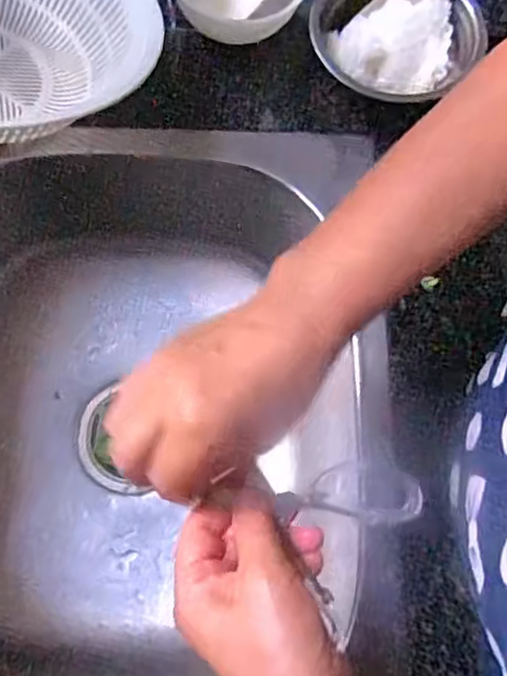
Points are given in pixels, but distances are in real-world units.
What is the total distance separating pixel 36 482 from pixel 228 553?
1.020 ft

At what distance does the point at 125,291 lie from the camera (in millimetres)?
607

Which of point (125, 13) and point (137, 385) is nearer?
point (137, 385)

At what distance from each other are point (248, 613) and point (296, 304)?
0.493ft

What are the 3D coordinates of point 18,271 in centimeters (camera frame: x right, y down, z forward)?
(-22.5, -6.4, 55.5)

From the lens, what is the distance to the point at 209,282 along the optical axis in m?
0.620

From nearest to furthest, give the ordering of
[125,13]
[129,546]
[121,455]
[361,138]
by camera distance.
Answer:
[121,455]
[125,13]
[361,138]
[129,546]

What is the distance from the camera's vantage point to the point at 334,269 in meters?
0.320

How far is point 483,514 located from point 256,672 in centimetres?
13.9

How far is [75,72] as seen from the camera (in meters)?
0.482

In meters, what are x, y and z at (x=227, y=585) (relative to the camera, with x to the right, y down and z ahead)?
(-0.017, 0.122, 0.325)

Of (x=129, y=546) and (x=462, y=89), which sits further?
(x=129, y=546)

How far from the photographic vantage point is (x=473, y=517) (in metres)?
0.355

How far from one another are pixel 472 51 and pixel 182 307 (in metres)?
0.341

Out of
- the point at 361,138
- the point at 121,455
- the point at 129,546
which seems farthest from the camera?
the point at 129,546

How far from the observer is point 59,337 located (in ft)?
1.974

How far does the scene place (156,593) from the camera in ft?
1.879

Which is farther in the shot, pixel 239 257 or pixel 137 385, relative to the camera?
pixel 239 257

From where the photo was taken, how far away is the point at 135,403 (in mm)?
319

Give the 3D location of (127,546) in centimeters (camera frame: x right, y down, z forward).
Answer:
(-12.4, 19.2, 58.7)

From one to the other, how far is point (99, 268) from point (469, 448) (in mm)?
367

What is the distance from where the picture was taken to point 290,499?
0.362 meters

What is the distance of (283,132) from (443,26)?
15.1 cm
